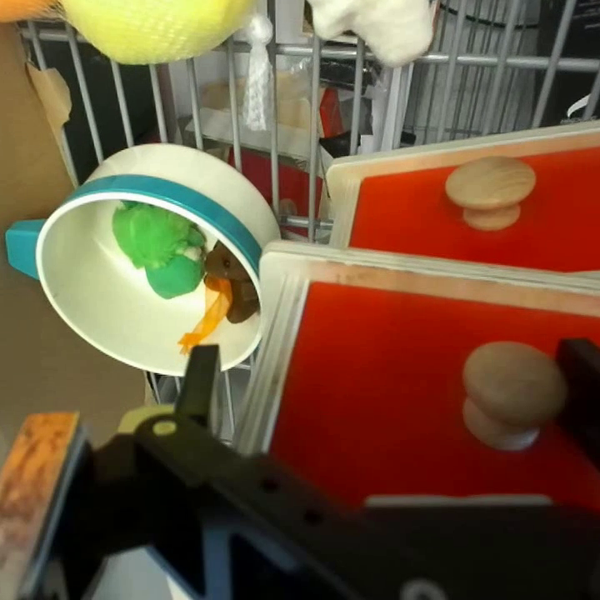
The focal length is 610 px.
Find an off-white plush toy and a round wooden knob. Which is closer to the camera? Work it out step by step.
Off-white plush toy: at (376, 27), depth ≈ 23.7 cm
Round wooden knob: at (512, 388), depth ≈ 14.8 cm
Depths: 14.8 < 23.7
Closer to the camera: round wooden knob
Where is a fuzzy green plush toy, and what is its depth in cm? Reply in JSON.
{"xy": [163, 242], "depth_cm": 33.1}
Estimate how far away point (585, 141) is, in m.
0.27
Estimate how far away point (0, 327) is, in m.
0.35
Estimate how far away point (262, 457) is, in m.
0.10
